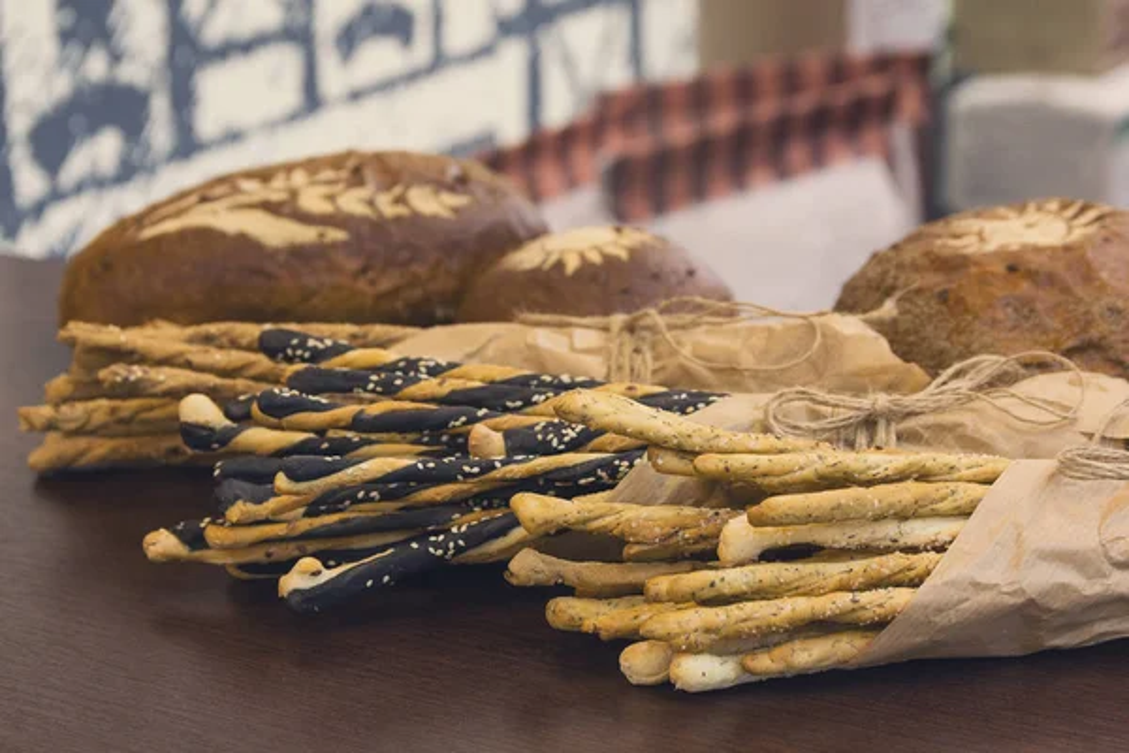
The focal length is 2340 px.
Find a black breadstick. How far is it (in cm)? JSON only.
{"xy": [403, 366], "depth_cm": 96.9}
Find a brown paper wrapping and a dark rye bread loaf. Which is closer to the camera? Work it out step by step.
Brown paper wrapping: pixel (704, 349), depth ≈ 99.8 cm
Dark rye bread loaf: pixel (305, 243), depth ≈ 112.6 cm
Comparison: 99.8 < 112.6
Answer: brown paper wrapping
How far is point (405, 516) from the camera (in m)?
0.91
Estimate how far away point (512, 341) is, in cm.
101.7
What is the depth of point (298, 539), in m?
0.91
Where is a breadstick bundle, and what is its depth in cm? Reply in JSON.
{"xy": [388, 471], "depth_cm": 89.9}
